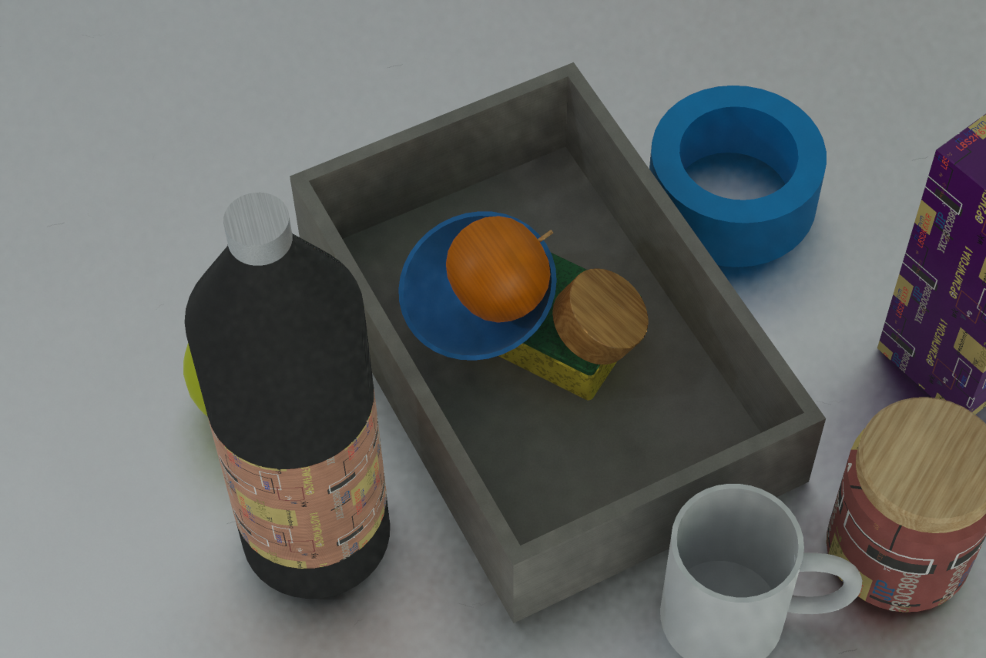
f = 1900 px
point (648, 397) vs the bottle at (290, 403) farther	Point (648, 397)
the jar at (913, 503) depth value	39.6 in
distance the bottle at (290, 403) to the cylinder at (600, 317)	10.3 in
the cylinder at (600, 317) z-depth	44.1 in
range to point (62, 435)	45.8 in
closer: point (268, 330) or point (665, 162)	Point (268, 330)
additional distance point (965, 112) beyond point (826, 534)	7.2 in
the jar at (913, 503) → point (665, 162) length	12.1 in
